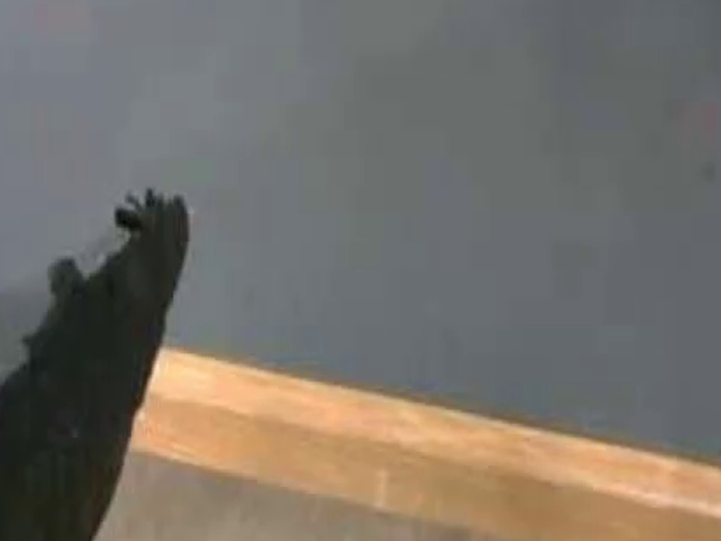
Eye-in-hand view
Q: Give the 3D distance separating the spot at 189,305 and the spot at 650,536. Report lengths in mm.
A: 138 millimeters.
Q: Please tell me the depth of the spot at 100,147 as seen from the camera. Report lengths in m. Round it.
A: 0.31 meters.
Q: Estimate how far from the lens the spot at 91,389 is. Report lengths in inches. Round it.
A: 4 inches.
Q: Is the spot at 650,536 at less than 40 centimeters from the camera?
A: Yes.
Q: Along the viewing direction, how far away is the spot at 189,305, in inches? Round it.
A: 10 inches.
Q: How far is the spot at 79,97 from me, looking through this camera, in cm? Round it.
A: 33 centimeters.
